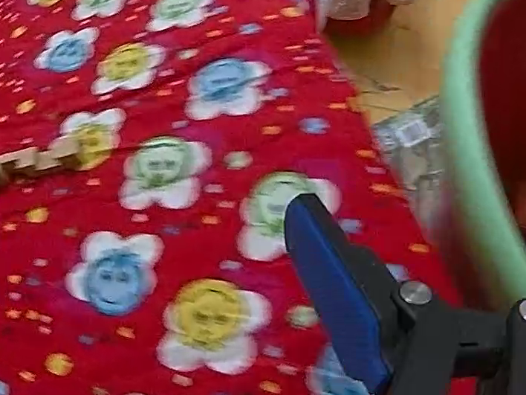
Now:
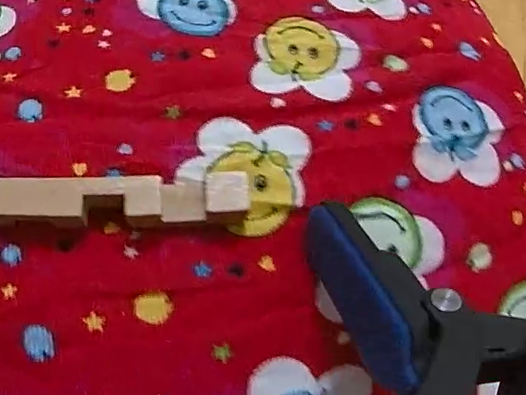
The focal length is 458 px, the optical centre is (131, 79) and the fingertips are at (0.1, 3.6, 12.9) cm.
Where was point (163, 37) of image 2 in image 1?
[49, 77]
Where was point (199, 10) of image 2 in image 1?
[70, 56]
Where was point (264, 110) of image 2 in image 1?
[97, 103]
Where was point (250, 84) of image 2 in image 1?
[91, 92]
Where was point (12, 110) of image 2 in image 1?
out of view
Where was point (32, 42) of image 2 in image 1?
out of view
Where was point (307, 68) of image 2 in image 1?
[126, 73]
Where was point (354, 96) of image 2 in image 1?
[153, 82]
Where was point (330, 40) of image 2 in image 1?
[144, 52]
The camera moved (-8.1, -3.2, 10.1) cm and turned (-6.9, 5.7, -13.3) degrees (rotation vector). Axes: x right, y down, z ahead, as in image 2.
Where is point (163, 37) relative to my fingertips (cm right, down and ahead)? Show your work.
In image 1: (49, 77)
Lens distortion: small
Corrected for the turn = (49, 77) rotated by (6.9, -5.7, 13.3) degrees = (9, -4)
Disparity in x = 9 - 163 = -154 px
Pixels from centre = 9 - 131 = -122 px
Depth = (focal length × move right - pixels from centre × move ahead) / disparity = (458 × (-8.1) - (-122) × 10.1) / (-154) = (-3709.8 - (-1232.2)) / (-154) = -2477.6 / (-154) = 16.1 cm
Right of the camera = (x - centre x) × depth / focal length = (163 - 131) × 16.1 / 458 = 1.1 cm
Down from the camera = (y - centre y) × depth / focal length = (37 - 79) × 16.1 / 458 = -1.5 cm
From the fingertips = (right, down, depth) - fingertips = (1.1, -1.5, 16.1) - (0.1, 3.6, 12.9) = (1.0, -5.1, 3.2) cm
Between the fingers? no
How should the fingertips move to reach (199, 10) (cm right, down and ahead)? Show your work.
In image 1: (70, 56)
Lens distortion: small
Corrected for the turn = (70, 56) rotated by (6.9, -5.7, 13.3) degrees = (36, -20)
Disparity in x = 36 - 199 = -163 px
Pixels from centre = 36 - 131 = -95 px
Depth = (focal length × move right - pixels from centre × move ahead) / disparity = (458 × (-8.1) - (-95) × 10.1) / (-163) = (-3709.8 - (-959.5)) / (-163) = -2750.3 / (-163) = 16.9 cm
Right of the camera = (x - centre x) × depth / focal length = (199 - 131) × 16.9 / 458 = 2.5 cm
Down from the camera = (y - centre y) × depth / focal length = (10 - 79) × 16.9 / 458 = -2.5 cm
From the fingertips = (right, down, depth) - fingertips = (2.5, -2.5, 16.9) - (0.1, 3.6, 12.9) = (2.4, -6.1, 4.0) cm
Between the fingers? no
